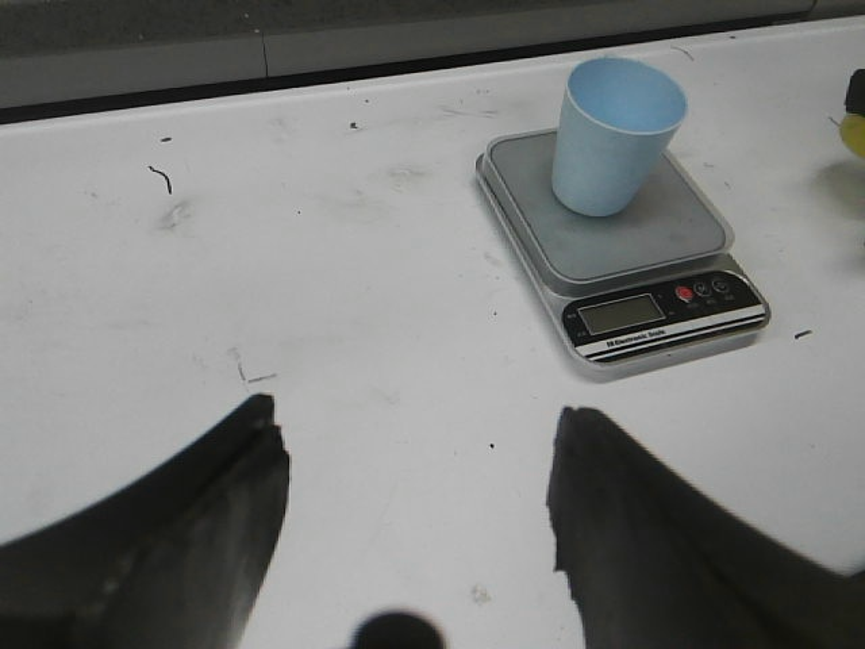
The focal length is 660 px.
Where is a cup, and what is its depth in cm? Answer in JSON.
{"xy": [623, 107], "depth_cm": 44.5}
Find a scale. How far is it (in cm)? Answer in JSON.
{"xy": [641, 287], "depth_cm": 44.3}
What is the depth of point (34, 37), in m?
0.48
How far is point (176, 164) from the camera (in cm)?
50.8
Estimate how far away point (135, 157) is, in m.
0.51
